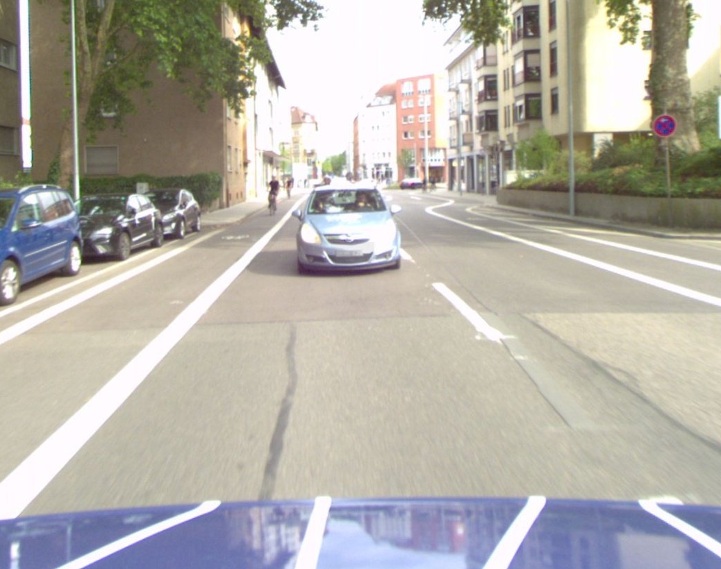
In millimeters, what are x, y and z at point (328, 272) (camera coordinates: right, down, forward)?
(-530, -223, 9782)

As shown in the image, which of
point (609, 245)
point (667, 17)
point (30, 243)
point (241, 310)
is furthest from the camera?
point (667, 17)

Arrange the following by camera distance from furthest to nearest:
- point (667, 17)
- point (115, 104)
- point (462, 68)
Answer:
point (462, 68) > point (115, 104) > point (667, 17)

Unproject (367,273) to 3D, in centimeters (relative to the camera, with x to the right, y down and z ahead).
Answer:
(8, -26, 1133)

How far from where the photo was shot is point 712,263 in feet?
41.3

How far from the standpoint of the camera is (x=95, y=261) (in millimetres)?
12606

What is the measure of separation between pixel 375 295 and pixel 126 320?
11.4 feet

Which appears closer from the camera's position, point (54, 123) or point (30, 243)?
point (30, 243)

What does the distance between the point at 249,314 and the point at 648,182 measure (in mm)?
15684

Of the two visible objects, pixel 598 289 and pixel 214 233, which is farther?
pixel 214 233

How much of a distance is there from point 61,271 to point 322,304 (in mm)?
4957

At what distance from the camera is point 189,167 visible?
32.4 metres

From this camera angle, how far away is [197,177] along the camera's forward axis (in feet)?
90.3

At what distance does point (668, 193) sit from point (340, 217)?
10713mm

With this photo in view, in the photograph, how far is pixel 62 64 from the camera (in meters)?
31.1

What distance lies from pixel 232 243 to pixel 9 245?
28.3 ft

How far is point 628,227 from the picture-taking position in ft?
63.3

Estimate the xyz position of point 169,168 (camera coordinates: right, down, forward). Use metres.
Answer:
(-10.23, -6.20, 32.39)

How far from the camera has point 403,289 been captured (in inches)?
382

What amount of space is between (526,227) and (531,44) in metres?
20.4

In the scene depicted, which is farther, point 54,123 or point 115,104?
point 54,123

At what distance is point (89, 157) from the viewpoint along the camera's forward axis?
32.1m

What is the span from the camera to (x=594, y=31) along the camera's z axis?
3224cm
